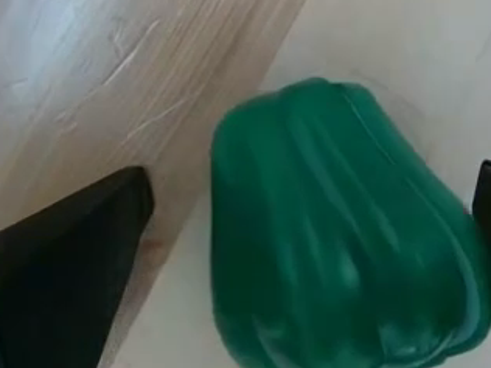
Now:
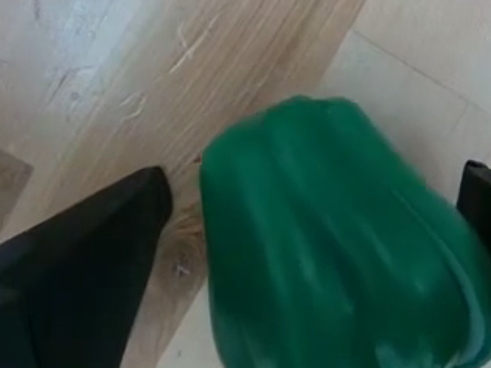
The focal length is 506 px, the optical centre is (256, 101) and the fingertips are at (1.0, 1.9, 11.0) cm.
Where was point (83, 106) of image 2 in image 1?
[18, 120]
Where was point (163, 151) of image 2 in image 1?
[102, 164]
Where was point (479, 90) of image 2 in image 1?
[417, 92]
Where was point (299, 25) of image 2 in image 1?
[236, 32]
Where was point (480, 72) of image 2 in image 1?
[418, 73]
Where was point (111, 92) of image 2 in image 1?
[47, 105]
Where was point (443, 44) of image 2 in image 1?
[380, 47]
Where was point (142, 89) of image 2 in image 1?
[78, 101]
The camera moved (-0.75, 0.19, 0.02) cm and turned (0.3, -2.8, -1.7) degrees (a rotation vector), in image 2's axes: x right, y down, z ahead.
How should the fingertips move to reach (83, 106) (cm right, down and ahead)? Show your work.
In image 1: (18, 120)
Lens distortion: small
Corrected for the turn = (18, 120) rotated by (-0.3, 2.8, 1.7) degrees = (47, 116)
Disparity in x = 47 − 83 = -36 px
Pixels from centre = 47 − 256 = -209 px
Depth = (focal length × move right − pixels from centre × move ahead) / disparity = (506 × (-0.75) − (-209) × 0.02) / (-36) = (-379.5 − (-4.18)) / (-36) = -375.32 / (-36) = 10.4 cm
Right of the camera = (x − centre x) × depth / focal length = (83 − 256) × 10.4 / 506 = -3.6 cm
Down from the camera = (y − centre y) × depth / focal length = (106 − 101) × 10.4 / 506 = 0.1 cm
From the fingertips = (right, down, depth) − fingertips = (-3.6, 0.1, 10.4) − (1.0, 1.9, 11.0) = (-4.6, -1.8, -0.6) cm
Between the fingers? no
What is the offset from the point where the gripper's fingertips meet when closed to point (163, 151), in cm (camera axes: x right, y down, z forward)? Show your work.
In image 1: (102, 164)
Lens distortion: small
Corrected for the turn = (102, 164) rotated by (-0.3, 2.8, 1.7) degrees = (127, 162)
Disparity in x = 127 − 163 = -36 px
Pixels from centre = 127 − 256 = -129 px
Depth = (focal length × move right − pixels from centre × move ahead) / disparity = (506 × (-0.75) − (-129) × 0.02) / (-36) = (-379.5 − (-2.58)) / (-36) = -376.92 / (-36) = 10.5 cm
Right of the camera = (x − centre x) × depth / focal length = (163 − 256) × 10.5 / 506 = -1.9 cm
Down from the camera = (y − centre y) × depth / focal length = (151 − 101) × 10.5 / 506 = 1.0 cm
From the fingertips = (right, down, depth) − fingertips = (-1.9, 1.0, 10.5) − (1.0, 1.9, 11.0) = (-2.9, -0.9, -0.5) cm
Between the fingers? maybe
